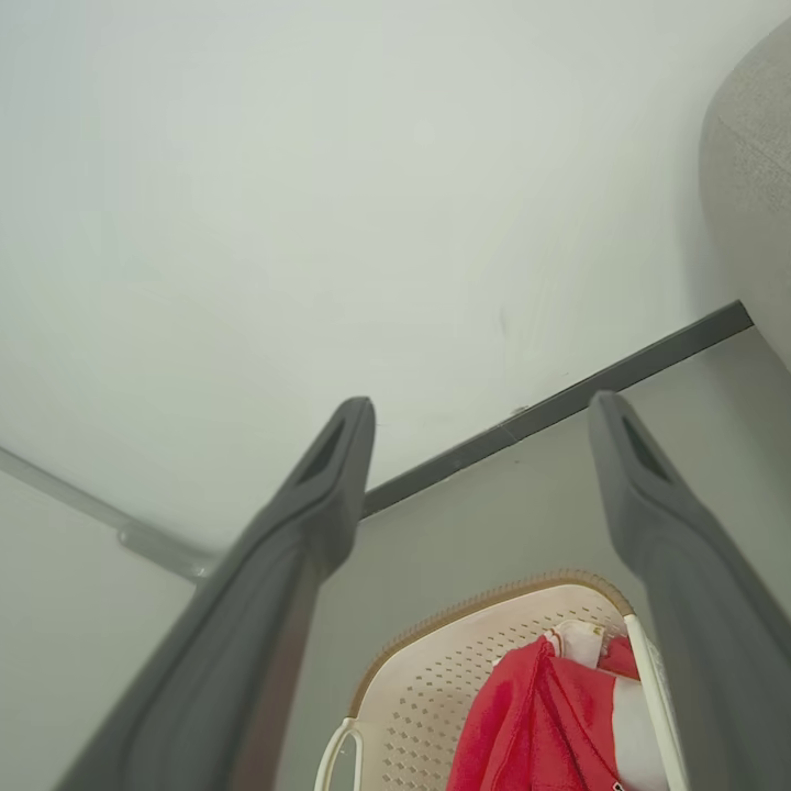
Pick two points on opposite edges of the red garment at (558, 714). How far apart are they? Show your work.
Physical span ≈ 11.3 cm
Edge pixels: (469, 714), (612, 714)
Span in the image = 612 - 469 = 143 px
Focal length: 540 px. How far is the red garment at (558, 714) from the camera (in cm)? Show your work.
Distance from the camera = focal length × physical span / span in the image = 540 × 11.3 / 143 = 42.7 cm
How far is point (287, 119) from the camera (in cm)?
50.9
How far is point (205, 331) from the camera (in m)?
0.678
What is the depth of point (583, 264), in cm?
61.0
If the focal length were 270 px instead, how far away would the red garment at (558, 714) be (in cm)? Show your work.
Distance from the camera = focal length × physical span / span in the image = 270 × 11.3 / 143 = 21.3 cm
